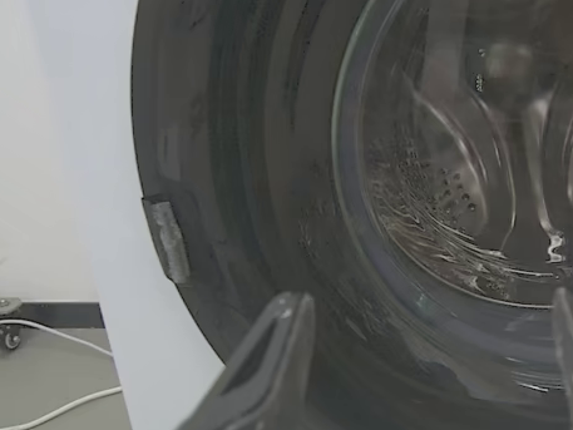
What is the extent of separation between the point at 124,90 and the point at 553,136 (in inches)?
9.88

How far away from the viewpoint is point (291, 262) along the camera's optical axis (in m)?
0.367

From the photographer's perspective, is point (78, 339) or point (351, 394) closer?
point (351, 394)

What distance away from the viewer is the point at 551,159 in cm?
38.0

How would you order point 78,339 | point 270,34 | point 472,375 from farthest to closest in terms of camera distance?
point 78,339, point 472,375, point 270,34

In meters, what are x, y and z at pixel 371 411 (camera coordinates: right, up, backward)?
(0.051, -0.124, -0.378)

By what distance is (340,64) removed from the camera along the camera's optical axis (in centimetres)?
34.2

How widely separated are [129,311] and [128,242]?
0.048 m

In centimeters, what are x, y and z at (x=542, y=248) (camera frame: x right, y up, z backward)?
(17.5, -2.3, -40.5)

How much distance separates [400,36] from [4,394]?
35.70 inches

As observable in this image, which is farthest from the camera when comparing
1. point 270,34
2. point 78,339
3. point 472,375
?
point 78,339

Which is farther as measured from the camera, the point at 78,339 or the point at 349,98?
the point at 78,339

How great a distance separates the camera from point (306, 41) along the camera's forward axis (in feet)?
1.079

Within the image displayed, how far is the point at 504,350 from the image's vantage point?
0.398 meters

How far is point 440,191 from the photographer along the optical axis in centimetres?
39.7

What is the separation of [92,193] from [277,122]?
0.392 feet

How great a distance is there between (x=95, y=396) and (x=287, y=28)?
2.634ft

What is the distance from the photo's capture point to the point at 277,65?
1.087 feet

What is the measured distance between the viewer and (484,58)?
0.356 metres

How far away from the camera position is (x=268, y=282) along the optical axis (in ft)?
1.196

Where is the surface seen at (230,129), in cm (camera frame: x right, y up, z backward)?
(-2.7, 4.3, -33.8)

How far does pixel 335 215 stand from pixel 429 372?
11.9 centimetres
